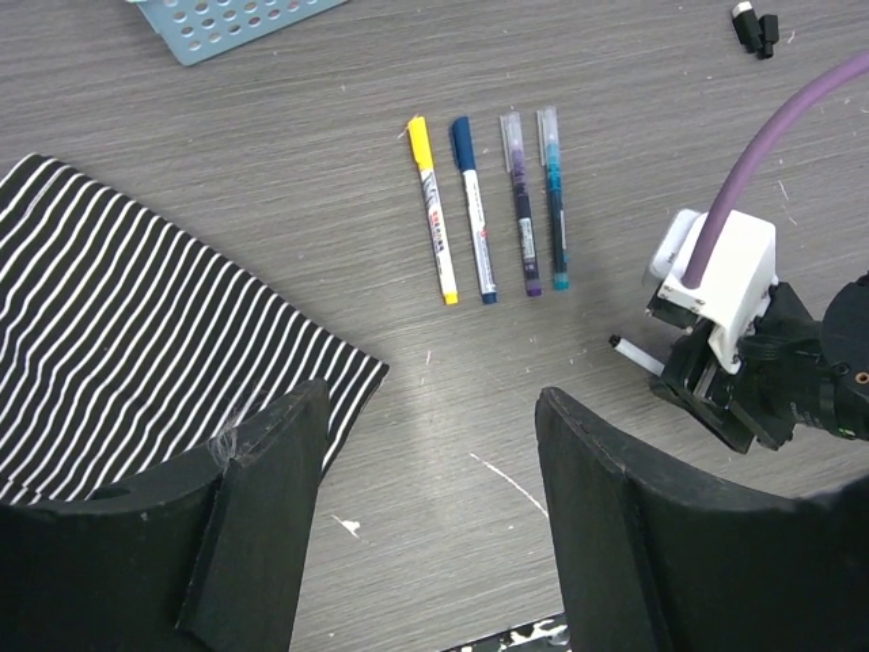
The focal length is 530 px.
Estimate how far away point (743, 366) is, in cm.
27.6
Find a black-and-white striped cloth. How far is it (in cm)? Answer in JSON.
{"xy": [143, 345], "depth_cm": 35.1}
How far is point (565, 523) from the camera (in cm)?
10.6
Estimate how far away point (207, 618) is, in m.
0.070
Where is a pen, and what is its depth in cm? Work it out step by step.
Pixel: (463, 143)
Edge pixels: (458, 119), (488, 302)
Size in the image = sqrt((488 - 458)^2 + (302 - 119)^2) = 185 px
True size: about 13.9 cm
Distance from the camera = focal length * true size / size in the image = 530 * 13.9 / 185 = 39.8 cm
